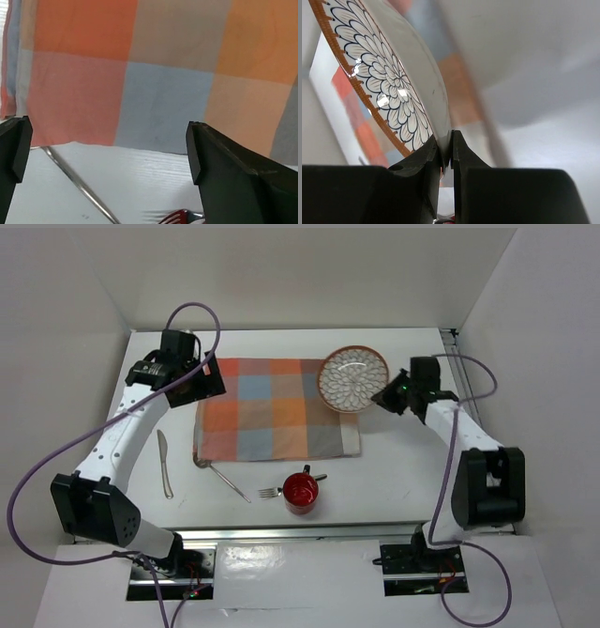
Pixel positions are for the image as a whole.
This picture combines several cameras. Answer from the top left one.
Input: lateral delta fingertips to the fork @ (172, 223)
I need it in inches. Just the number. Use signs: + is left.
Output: -2.9
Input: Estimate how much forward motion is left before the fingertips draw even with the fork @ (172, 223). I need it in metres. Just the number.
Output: 0.047
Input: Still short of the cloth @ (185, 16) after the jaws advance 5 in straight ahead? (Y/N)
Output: Y.
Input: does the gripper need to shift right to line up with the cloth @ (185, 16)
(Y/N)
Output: Y.
